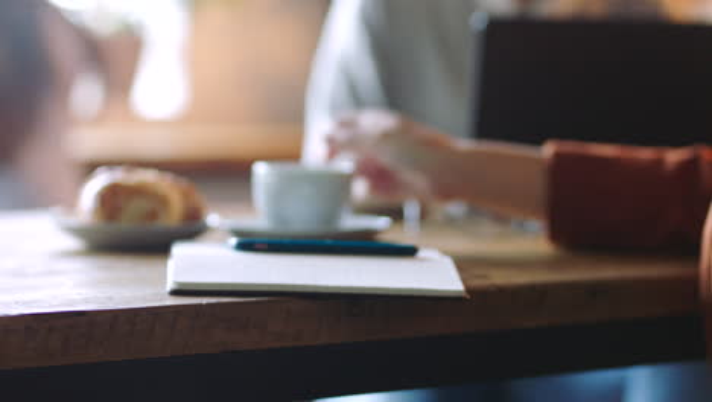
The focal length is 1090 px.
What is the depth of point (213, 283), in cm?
71.3
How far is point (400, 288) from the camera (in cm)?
71.6
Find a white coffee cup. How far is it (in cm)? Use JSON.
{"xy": [300, 195], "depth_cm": 93.1}
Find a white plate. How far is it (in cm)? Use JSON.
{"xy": [274, 233], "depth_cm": 89.5}
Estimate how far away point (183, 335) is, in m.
0.693
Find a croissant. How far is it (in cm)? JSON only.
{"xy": [139, 197], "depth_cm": 91.6}
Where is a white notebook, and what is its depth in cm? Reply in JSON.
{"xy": [308, 273], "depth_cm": 74.1}
